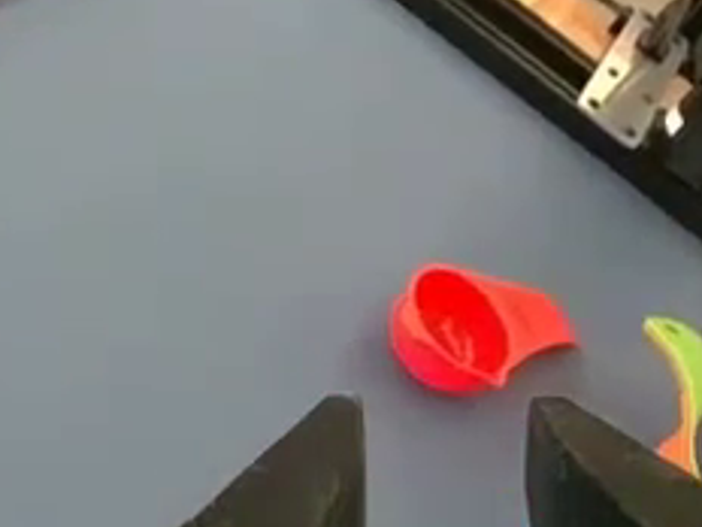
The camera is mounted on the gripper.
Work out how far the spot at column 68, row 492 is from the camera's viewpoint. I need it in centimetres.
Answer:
About 35.8 centimetres from the camera.
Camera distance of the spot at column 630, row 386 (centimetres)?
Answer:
Roughly 53.2 centimetres.
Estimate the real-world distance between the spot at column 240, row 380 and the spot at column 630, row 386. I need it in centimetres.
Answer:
Somewhere around 22.9 centimetres.
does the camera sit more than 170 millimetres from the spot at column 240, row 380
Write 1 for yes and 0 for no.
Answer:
1
